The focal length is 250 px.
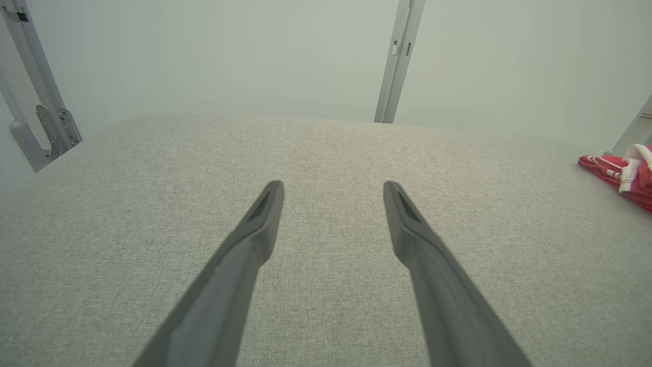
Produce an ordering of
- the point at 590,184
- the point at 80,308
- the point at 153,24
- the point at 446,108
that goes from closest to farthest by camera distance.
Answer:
the point at 80,308
the point at 590,184
the point at 153,24
the point at 446,108

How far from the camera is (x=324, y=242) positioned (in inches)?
9.02

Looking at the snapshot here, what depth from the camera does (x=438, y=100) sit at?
815mm

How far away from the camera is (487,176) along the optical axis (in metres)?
0.36

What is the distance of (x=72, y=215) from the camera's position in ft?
0.72

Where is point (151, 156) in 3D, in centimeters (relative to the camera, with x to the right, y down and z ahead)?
(-21.8, -2.5, 30.4)

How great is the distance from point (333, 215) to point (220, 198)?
119mm

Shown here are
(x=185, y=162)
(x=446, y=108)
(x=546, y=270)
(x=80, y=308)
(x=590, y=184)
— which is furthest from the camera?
(x=446, y=108)

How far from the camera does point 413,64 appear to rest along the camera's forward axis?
73.9 cm

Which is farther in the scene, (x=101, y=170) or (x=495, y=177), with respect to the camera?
(x=495, y=177)

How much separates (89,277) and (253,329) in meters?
0.13

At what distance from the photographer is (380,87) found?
77.5 centimetres

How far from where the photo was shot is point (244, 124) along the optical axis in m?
0.41

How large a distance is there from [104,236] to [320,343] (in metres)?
0.20

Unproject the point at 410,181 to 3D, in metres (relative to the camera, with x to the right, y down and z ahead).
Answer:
(0.108, 0.007, 0.321)

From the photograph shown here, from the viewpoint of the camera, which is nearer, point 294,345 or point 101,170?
point 294,345

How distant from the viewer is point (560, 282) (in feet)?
0.74

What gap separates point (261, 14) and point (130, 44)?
1.105ft

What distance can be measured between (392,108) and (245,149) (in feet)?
2.01

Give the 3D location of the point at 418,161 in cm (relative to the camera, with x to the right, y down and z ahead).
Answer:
(13.6, -2.2, 36.8)

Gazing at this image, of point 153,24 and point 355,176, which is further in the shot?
point 153,24

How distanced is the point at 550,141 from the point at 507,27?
1.340 feet

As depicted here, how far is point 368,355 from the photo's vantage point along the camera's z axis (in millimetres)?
165
